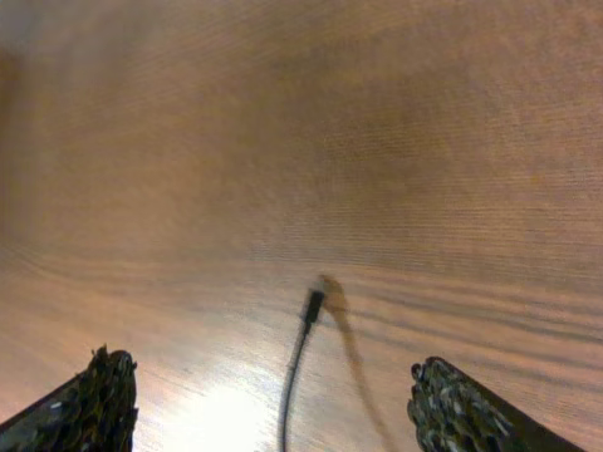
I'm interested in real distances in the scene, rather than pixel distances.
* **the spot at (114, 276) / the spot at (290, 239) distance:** 215 mm.
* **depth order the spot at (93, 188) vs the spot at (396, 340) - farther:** The spot at (93, 188).
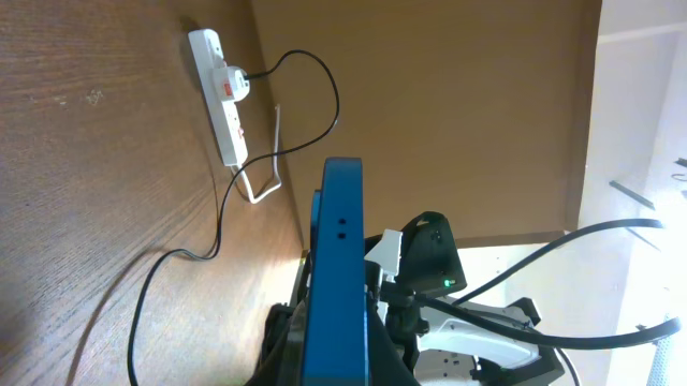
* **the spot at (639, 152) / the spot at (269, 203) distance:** 2412 mm.
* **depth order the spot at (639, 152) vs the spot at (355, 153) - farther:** The spot at (639, 152).
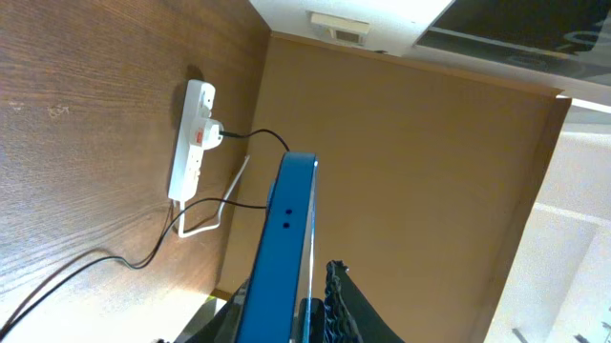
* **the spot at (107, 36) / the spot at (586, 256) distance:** 2641 mm.
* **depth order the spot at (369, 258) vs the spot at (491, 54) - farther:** The spot at (369, 258).
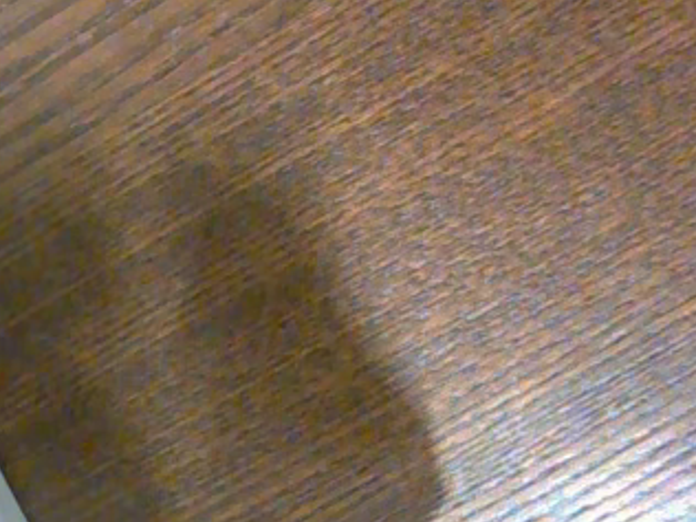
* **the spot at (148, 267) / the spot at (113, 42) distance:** 39 mm.
